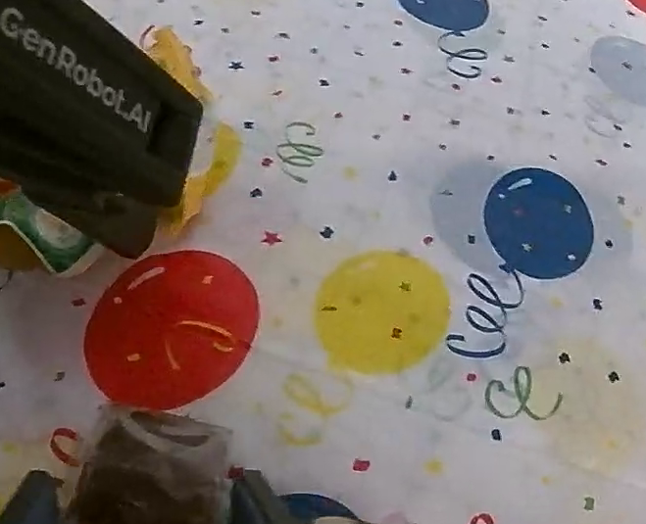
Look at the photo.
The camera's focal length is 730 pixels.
The estimated depth of the desk near x=495, y=103 from the camera is 10.5 inches.
The estimated depth of the brown snack near x=152, y=490 from the camera is 5.5 inches.
The estimated depth of the spot at pixel x=622, y=126 from the camera is 10.6 inches.
The estimated depth of the spot at pixel x=130, y=304 from the camera is 7.6 inches.
The estimated depth of the spot at pixel x=164, y=158 from the camera is 4.3 inches.
